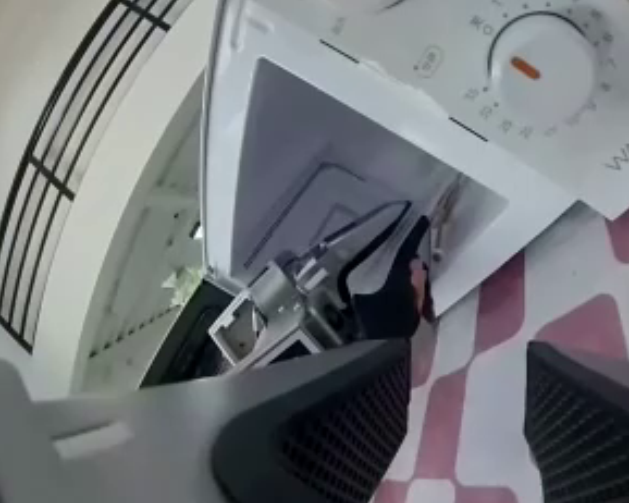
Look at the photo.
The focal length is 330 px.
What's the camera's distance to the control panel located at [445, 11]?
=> Estimated at 86mm.
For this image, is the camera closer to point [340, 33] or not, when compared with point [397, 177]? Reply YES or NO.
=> YES.
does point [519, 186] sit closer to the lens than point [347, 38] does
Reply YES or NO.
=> NO.
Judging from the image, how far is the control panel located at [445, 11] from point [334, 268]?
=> About 205mm, straight-line.
